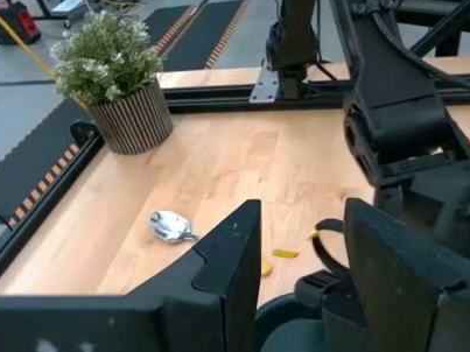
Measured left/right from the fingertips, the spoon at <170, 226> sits 14.7 centimeters left.
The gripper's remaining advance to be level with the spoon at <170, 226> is 35.7 centimeters.
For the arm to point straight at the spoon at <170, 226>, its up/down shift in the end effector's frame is 21.6 centimeters down.
